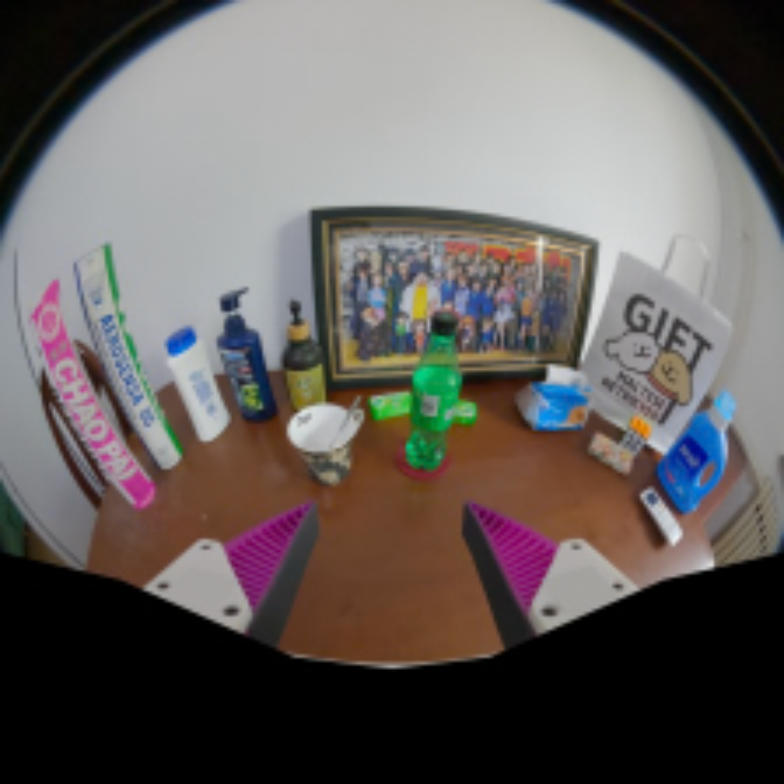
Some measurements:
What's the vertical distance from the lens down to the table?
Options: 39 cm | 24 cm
39 cm
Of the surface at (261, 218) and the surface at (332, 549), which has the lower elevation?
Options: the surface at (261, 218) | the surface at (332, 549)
the surface at (332, 549)
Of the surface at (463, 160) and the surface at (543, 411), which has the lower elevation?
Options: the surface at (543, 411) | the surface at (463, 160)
the surface at (543, 411)
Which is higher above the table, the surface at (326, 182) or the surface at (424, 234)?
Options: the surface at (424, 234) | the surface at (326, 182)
the surface at (326, 182)
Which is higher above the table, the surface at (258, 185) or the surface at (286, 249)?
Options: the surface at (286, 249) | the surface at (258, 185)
the surface at (258, 185)
